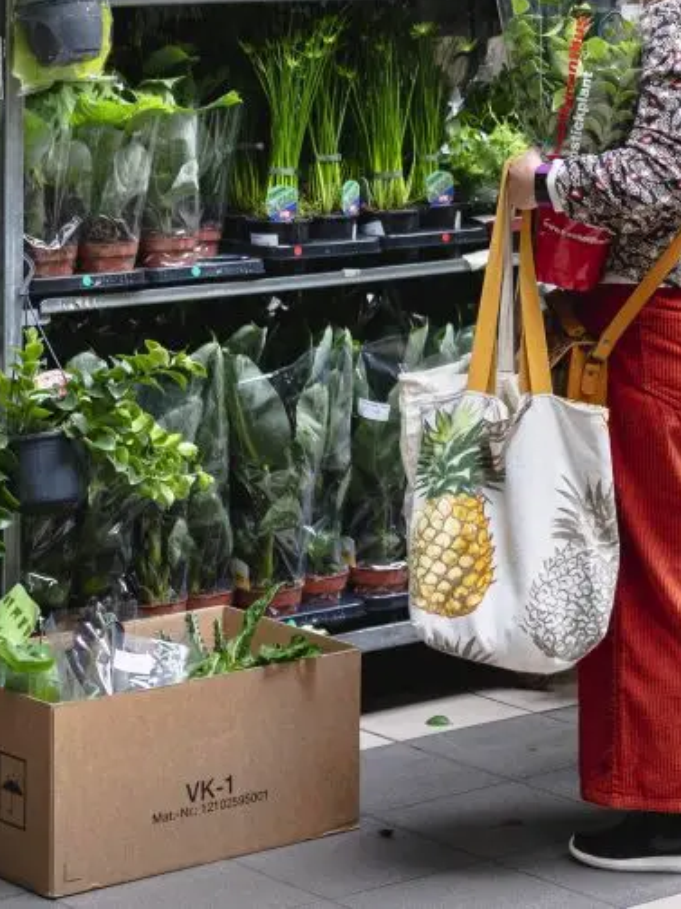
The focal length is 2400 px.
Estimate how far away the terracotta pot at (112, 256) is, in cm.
462.5
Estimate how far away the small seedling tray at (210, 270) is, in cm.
478.5
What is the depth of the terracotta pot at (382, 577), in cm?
512.1
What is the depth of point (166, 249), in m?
4.73
